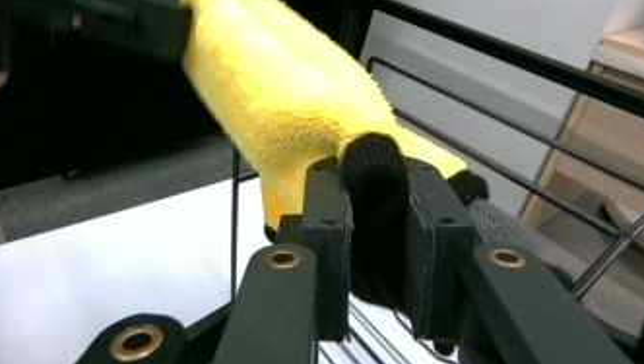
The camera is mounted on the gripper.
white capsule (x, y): Not in this picture.
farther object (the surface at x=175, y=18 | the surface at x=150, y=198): The surface at x=150, y=198.
